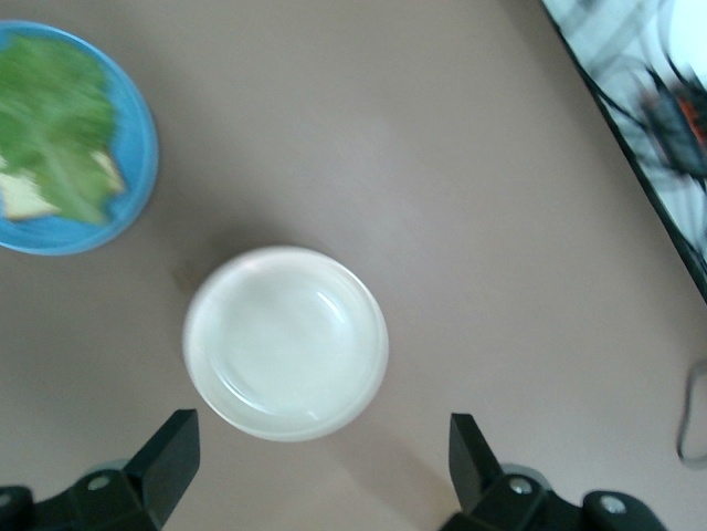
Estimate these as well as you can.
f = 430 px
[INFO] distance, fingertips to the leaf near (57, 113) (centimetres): 37.3
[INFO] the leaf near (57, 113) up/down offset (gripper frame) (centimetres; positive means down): -16.8
